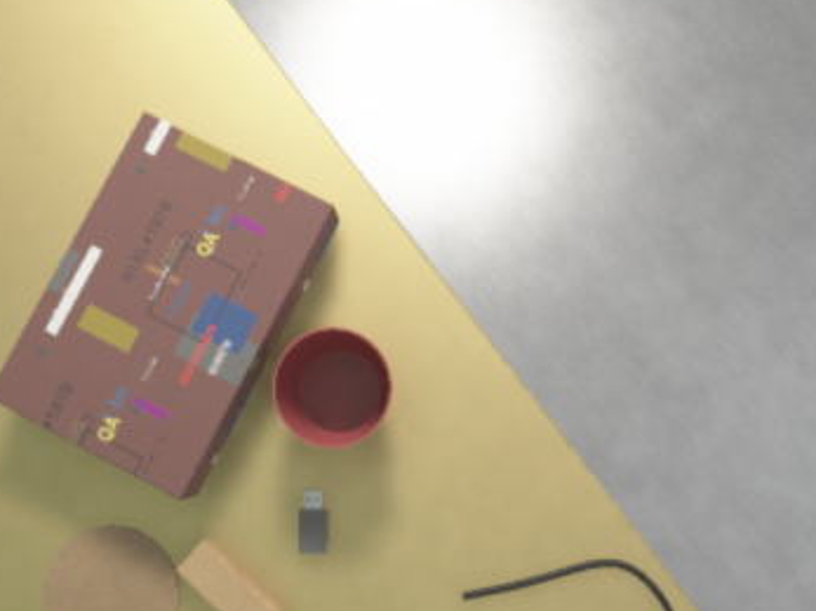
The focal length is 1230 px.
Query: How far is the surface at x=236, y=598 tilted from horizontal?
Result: Roughly 1 degree
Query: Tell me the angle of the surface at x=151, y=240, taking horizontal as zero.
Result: Roughly 0 degrees
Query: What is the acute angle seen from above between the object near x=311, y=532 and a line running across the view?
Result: Roughly 90 degrees
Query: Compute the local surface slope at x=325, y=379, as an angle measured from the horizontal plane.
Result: Roughly 0 degrees
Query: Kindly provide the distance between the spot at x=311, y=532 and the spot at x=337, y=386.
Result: Roughly 98 millimeters
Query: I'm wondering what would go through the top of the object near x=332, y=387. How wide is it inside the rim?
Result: Roughly 72 millimeters
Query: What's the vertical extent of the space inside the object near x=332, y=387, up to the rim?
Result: Roughly 71 millimeters
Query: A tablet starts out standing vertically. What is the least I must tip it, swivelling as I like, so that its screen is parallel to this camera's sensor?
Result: Roughly 84 degrees
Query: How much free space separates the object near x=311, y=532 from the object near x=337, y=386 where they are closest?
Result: Roughly 37 millimeters
